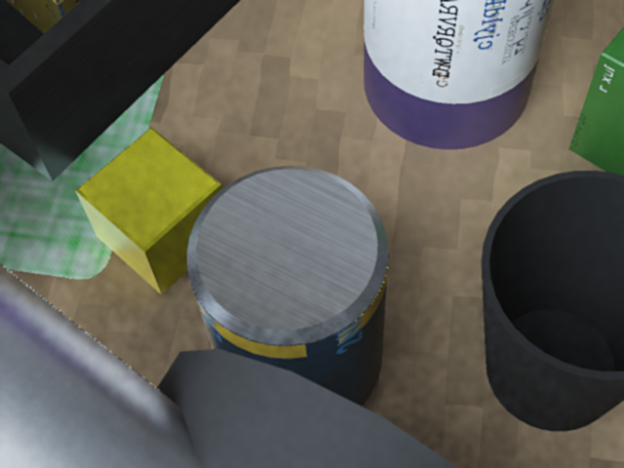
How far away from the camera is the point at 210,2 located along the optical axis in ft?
1.780

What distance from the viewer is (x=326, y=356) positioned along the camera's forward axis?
369mm

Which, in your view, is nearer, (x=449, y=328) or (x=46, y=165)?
(x=449, y=328)

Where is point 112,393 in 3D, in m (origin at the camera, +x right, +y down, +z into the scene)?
(-0.043, 0.034, 0.218)

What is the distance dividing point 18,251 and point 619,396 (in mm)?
289

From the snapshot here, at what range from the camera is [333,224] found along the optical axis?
0.371 metres

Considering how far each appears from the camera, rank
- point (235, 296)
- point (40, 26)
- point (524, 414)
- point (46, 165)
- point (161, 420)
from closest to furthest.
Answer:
point (161, 420)
point (235, 296)
point (524, 414)
point (46, 165)
point (40, 26)

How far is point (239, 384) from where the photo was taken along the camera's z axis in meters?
0.232

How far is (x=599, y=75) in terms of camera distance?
45.5cm

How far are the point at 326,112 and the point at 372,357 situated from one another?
164 millimetres

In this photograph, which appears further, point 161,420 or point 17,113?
point 17,113

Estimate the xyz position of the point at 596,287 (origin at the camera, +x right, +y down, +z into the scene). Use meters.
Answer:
(0.124, 0.023, 0.442)

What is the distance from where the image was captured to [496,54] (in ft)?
1.478

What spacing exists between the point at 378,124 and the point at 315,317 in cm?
19.4

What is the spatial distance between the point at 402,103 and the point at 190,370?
277 millimetres

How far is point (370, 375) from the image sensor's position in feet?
1.398

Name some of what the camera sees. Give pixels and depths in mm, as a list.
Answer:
- can (294, 276): 361 mm

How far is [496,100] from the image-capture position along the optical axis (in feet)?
1.590
